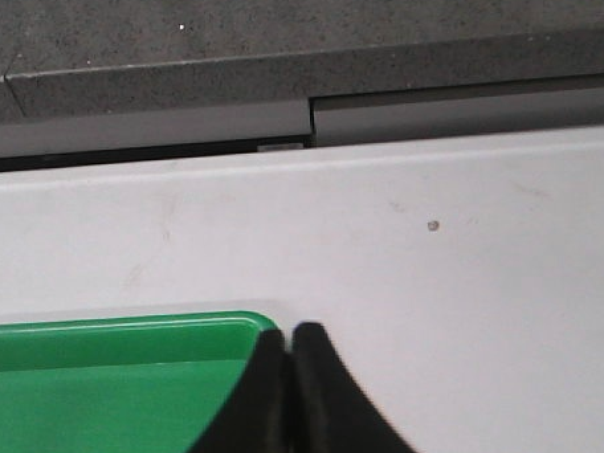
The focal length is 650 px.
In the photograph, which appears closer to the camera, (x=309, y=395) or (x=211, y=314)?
(x=309, y=395)

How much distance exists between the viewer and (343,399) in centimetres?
8.8

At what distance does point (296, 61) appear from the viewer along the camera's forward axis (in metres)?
0.469

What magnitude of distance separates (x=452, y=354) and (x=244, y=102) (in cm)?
25.1

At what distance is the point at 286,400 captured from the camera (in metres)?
0.089

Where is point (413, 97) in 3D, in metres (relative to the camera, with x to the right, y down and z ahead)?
(0.091, -0.105, 0.527)

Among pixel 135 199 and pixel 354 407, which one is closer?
pixel 354 407

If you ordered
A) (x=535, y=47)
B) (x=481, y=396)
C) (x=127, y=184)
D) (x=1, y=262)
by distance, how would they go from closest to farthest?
(x=481, y=396), (x=535, y=47), (x=1, y=262), (x=127, y=184)

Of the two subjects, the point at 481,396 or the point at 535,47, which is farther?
the point at 535,47

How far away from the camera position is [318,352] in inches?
4.01

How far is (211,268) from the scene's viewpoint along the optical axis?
0.465 meters

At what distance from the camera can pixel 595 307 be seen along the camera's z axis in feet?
1.365

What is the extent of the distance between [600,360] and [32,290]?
378 millimetres

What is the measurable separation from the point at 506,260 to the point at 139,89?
0.293m

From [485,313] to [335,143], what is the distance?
0.651 feet

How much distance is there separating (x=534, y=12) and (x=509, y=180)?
0.122 meters

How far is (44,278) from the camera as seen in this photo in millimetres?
476

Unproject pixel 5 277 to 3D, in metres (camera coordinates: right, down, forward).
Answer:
(-0.218, 0.037, 0.481)

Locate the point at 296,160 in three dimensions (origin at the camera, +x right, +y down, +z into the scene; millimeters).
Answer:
(-5, -54, 533)

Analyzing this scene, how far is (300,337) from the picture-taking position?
10.9 cm

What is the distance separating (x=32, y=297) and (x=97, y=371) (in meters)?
0.088

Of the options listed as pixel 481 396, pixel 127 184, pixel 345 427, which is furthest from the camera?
pixel 127 184

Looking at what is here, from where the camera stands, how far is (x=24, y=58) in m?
0.499
